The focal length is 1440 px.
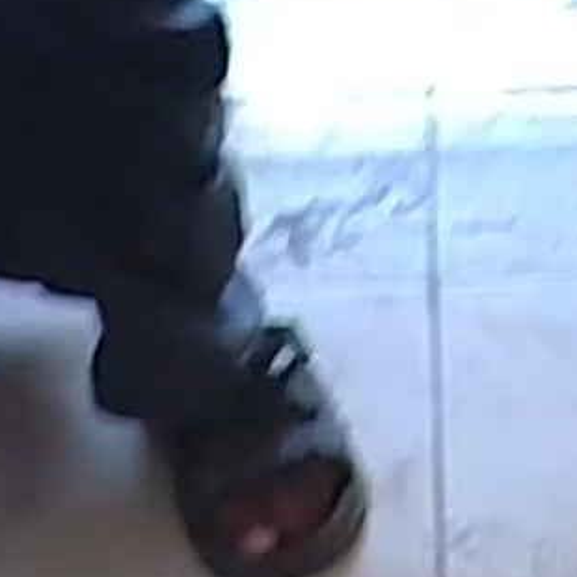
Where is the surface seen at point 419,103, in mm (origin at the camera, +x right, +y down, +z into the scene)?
(117, -164, 1290)

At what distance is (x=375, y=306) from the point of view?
1.021 meters

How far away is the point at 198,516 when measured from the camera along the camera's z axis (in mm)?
843

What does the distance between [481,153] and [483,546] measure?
17.32 inches

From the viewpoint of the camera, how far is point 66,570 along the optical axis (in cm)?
84.7

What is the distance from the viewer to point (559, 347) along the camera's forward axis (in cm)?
94.8

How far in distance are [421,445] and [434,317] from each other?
0.130 metres

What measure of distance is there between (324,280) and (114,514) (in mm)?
265

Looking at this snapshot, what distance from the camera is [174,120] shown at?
0.657m

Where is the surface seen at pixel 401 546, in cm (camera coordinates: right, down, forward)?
(6.5, 15.0, 82.9)

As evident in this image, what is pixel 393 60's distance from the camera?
52.26 inches

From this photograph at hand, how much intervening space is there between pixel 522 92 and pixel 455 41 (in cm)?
8.5

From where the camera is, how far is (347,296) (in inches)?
40.75

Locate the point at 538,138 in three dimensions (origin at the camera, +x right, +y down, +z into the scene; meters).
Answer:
(0.205, -0.123, 1.179)

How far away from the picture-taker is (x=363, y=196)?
113.1 centimetres

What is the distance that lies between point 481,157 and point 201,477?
43.6 cm

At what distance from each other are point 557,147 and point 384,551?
46.1 centimetres

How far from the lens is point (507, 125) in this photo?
1190 millimetres
